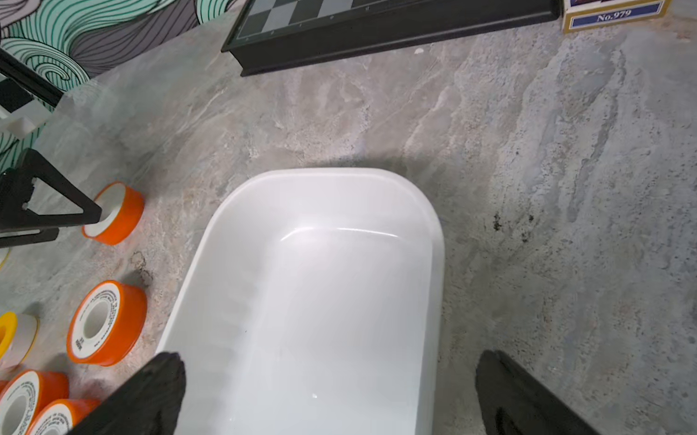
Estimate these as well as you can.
(1) So which is further, the surface at column 67, row 87 or the surface at column 524, row 9?
Solution: surface at column 67, row 87
(2) I want the depth gap: how far behind the surface at column 591, row 195 is the surface at column 285, row 158 (mm)? Just the number.
Solution: 108
(3) How much further from the lens than the surface at column 263, row 300 is the surface at column 154, row 110 (mm)? Just the number.
Solution: 214
(4) For this image, determine the depth of the surface at column 396, row 84. Use mm. Just the number.
Solution: 298
(5) dist the surface at column 67, row 87 to the surface at column 154, row 110 (mm)? Just the number.
Solution: 421
